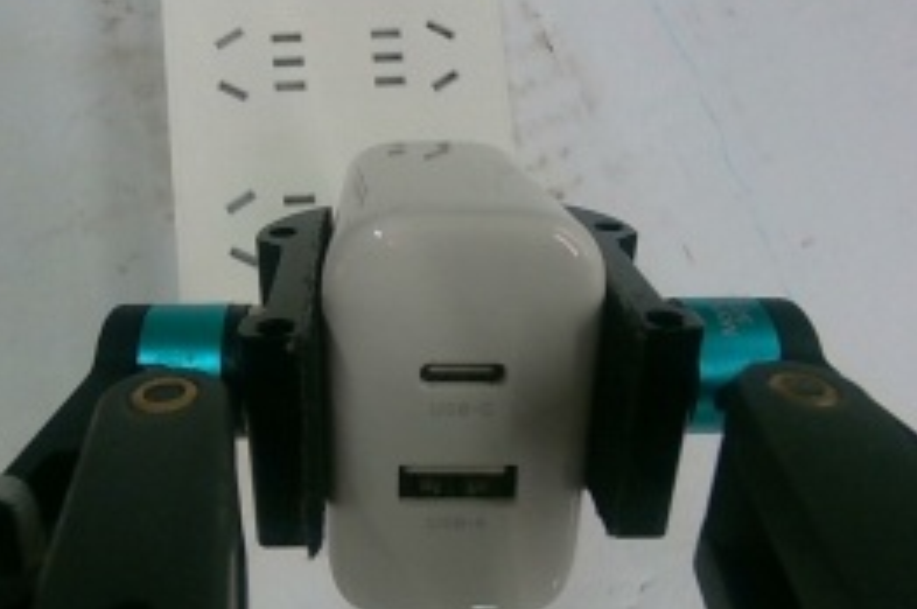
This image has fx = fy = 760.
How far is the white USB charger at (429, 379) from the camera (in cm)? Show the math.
Real span ≈ 3.1 cm
Endpoints: (330, 379), (589, 379)
Apparent span = 589 − 330 = 259 px
Depth = focal length × real span ÷ apparent span = 760 × 3.1 ÷ 259 = 9.1 cm
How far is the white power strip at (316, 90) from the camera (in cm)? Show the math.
Real span ≈ 8.5 cm
Endpoints: (170, 100), (505, 79)
Apparent span = √((505 − 170)² + (100 − 79)²) = 336 px
Depth = focal length × real span ÷ apparent span = 760 × 8.5 ÷ 336 = 19.2 cm
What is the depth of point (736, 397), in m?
0.075
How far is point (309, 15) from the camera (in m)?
0.193
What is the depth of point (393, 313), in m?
0.088
